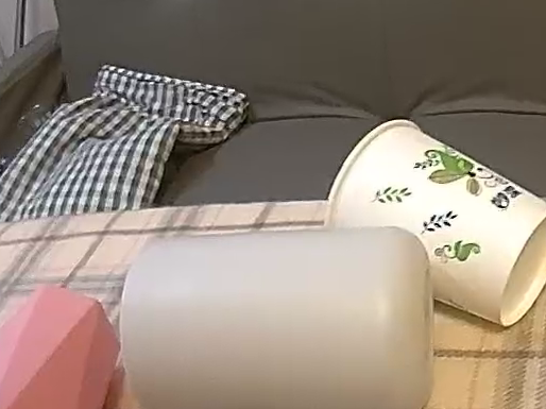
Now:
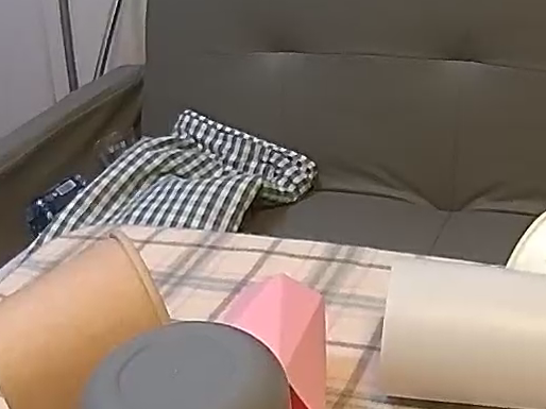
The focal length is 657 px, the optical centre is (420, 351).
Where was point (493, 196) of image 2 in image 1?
[438, 97]
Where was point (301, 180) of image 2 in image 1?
[229, 115]
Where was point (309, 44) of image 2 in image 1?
out of view
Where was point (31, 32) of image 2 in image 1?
out of view
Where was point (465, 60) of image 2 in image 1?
out of view
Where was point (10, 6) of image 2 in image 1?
out of view
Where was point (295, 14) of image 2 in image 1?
out of view
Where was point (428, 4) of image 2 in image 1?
out of view
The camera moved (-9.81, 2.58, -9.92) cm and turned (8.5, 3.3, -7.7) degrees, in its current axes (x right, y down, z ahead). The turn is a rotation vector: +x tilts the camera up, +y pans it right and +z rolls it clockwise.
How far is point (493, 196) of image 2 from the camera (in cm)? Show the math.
Same point in image 1: (438, 97)
Lens distortion: too large to triangulate
Depth ≈ 99.8 cm
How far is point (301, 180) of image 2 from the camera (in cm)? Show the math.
Same point in image 1: (229, 115)
Lens distortion: too large to triangulate
Depth ≈ 99.5 cm
